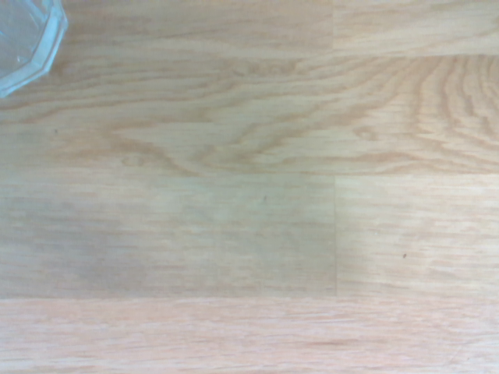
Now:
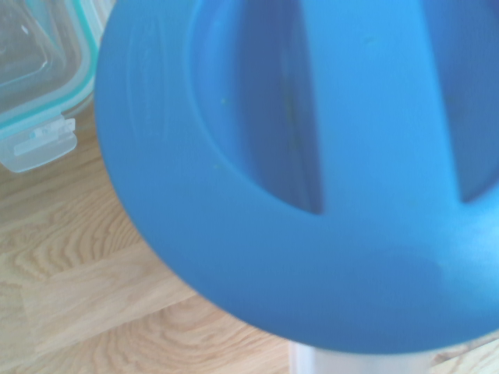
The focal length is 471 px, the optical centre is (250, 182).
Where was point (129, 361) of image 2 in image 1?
[475, 115]
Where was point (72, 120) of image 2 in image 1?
out of view
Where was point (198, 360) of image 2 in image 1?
out of view
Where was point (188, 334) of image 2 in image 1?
out of view
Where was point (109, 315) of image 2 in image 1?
[462, 33]
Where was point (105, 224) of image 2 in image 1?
out of view
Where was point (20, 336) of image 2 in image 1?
[314, 16]
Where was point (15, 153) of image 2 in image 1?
out of view
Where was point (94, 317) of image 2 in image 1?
[438, 28]
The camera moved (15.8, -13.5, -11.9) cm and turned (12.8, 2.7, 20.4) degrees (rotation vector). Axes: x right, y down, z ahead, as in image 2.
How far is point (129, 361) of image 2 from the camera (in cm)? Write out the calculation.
Match in image 1: (475, 115)
Lens distortion: small
Without the rotation = (475, 115) rotated by (-12.8, -2.7, -20.4) degrees = (426, 152)
Parallax in x = 426 - 129 = 297 px
Pixels from centre = 426 - 250 = 176 px
Depth = (focal length * move right - pixels from centre * move ahead) / parallax = (471 * 15.8 - 176 * (-11.9)) / 297 = (7441.8 - (-2094.4)) / 297 = 9536.2 / 297 = 32.1 cm
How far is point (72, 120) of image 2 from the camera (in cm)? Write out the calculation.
Match in image 1: out of view, so can't triangulate
Depth by eye ≈ 32.5 cm
